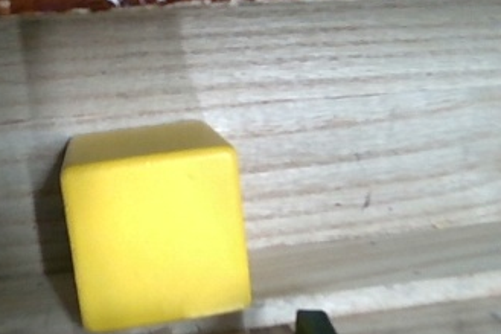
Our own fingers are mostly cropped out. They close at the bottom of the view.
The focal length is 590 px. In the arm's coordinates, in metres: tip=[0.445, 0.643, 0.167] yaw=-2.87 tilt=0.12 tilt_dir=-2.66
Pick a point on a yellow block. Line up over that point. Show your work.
Yellow block: pixel (153, 224)
Going straight down, the gripper lands at: (127, 319)
Error right in the picture: about 0.008 m
Error up in the picture: about 0.028 m
Picture right, in the arm's axes = (cos(yaw), sin(yaw)) = (cos(-2.87), sin(-2.87)) = (-0.963, -0.268)
Picture up, in the arm's axes = (-sin(yaw), cos(yaw)) = (0.268, -0.963)
Move = error right * picture right + error up * picture up = 0.008 * (-0.963, -0.268) + 0.028 * (0.268, -0.963) = (0.000, -0.029) m
New position = tip + move = (0.445, 0.643) + (0.000, -0.029) = (0.445, 0.614) m
Distance to move = sqrt(0.000^2 + (-0.029)^2) = 0.029 m
Already lined up (within 0.02 m)? 0.029 >= 0.02, so no
